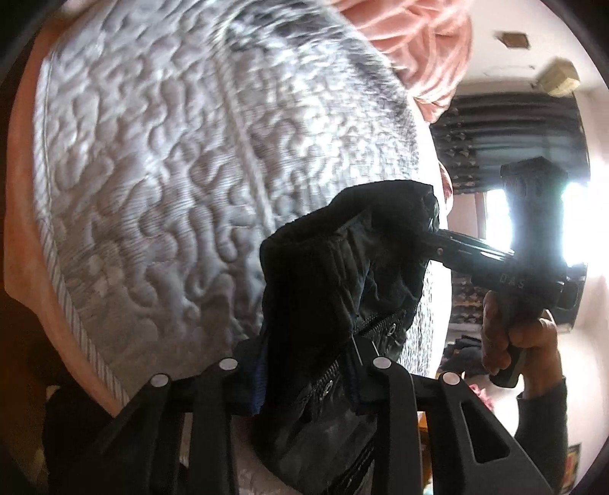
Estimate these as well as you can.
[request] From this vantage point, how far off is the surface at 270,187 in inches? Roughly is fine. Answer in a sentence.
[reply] The distance between the camera and the surface at 270,187 comes out to 7in.
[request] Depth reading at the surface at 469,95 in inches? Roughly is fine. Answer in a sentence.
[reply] The range from the camera to the surface at 469,95 is 71in.
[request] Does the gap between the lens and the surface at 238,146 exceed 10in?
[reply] No
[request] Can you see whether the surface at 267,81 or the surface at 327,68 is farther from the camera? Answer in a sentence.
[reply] In this photo, of the surface at 267,81 and the surface at 327,68, the more distant one is the surface at 327,68.
